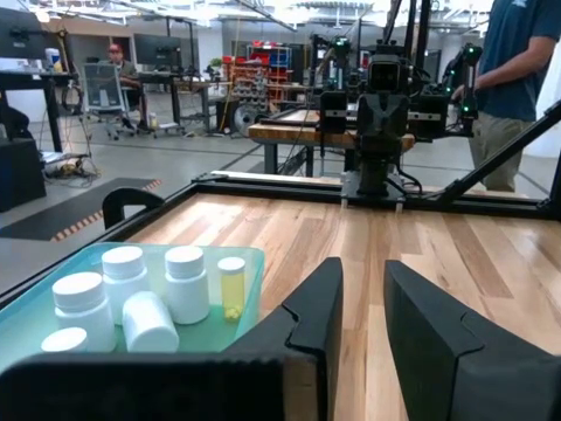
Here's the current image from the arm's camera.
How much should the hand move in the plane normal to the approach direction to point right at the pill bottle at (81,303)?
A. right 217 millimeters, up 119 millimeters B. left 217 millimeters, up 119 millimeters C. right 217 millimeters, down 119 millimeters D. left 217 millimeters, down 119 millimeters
D
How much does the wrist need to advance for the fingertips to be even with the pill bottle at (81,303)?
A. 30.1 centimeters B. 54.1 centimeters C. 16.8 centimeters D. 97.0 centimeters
C
